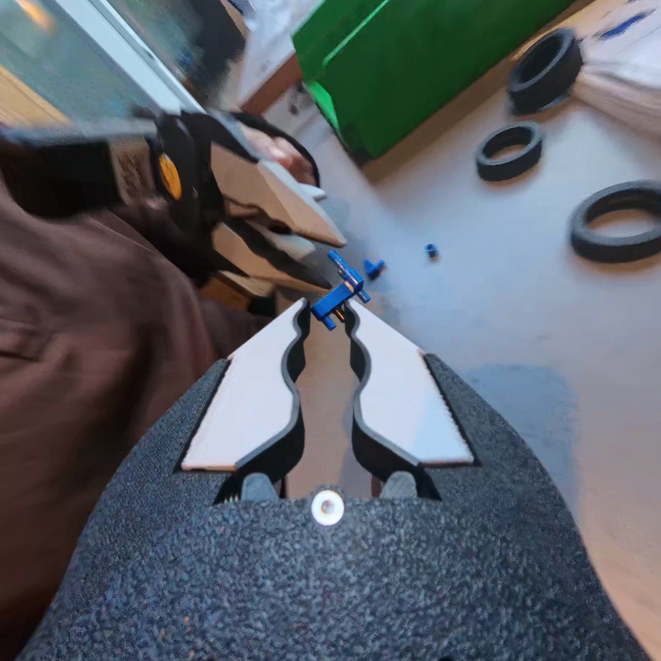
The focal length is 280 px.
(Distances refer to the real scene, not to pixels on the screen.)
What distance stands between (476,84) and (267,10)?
0.52 m

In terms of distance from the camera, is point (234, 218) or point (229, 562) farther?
point (234, 218)

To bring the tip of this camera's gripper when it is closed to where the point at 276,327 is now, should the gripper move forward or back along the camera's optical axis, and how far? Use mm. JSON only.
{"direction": "back", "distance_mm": 42}

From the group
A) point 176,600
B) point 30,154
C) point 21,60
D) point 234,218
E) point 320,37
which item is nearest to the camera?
point 176,600

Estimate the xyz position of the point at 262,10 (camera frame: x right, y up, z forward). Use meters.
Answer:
(-0.130, 0.613, 0.531)

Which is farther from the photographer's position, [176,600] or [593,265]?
[593,265]

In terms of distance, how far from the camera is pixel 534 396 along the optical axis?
14.0 cm

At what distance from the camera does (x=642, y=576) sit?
0.325ft

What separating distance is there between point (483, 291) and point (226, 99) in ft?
15.81

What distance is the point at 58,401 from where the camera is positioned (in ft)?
0.56

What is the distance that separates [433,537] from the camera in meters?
0.05

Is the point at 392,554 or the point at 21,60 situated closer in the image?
the point at 392,554

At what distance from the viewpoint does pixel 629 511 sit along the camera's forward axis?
4.22 inches

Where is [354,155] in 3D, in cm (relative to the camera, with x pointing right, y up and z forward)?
(3.0, 21.7, 34.4)

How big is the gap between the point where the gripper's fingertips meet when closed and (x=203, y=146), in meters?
0.13

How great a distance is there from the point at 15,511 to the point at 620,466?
0.29 meters

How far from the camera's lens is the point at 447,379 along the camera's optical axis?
8.7 centimetres

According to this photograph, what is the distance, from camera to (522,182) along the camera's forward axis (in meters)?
0.20

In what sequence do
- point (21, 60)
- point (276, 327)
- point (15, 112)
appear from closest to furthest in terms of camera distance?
1. point (276, 327)
2. point (15, 112)
3. point (21, 60)

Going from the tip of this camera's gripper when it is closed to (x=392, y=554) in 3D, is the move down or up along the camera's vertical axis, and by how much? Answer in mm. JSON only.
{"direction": "down", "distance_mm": 51}

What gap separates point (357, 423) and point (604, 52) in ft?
0.99

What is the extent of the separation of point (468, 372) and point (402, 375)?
95mm

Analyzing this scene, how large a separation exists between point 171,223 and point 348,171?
0.23 metres

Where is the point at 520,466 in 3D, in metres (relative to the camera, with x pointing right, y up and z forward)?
(0.043, -0.031, 0.063)

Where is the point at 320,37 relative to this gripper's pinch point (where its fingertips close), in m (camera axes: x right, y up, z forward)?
(-0.012, 0.365, 0.206)

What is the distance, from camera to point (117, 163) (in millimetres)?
177

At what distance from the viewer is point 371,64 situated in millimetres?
240
